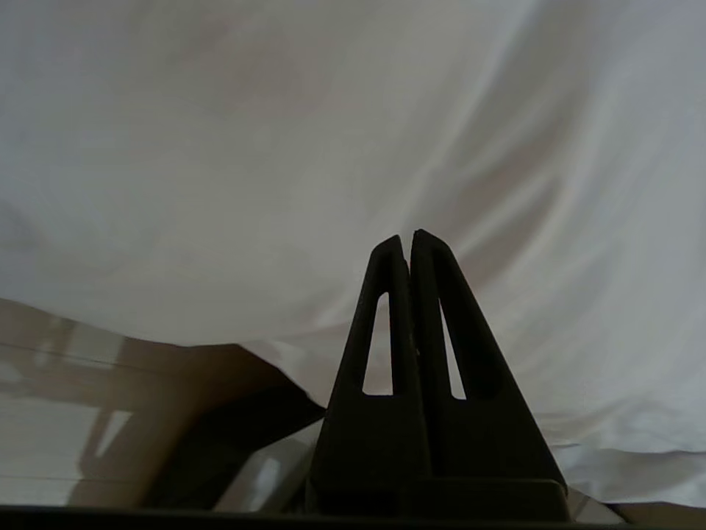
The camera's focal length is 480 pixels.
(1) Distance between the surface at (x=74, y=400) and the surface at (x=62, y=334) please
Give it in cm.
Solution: approx. 10.3 centimetres
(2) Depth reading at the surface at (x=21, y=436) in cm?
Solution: approx. 67.8 centimetres
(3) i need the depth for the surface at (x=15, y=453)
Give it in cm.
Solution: approx. 68.3 centimetres
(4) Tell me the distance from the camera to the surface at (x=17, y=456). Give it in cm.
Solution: approx. 68.6 centimetres
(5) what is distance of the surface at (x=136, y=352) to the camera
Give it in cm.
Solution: approx. 72.0 centimetres
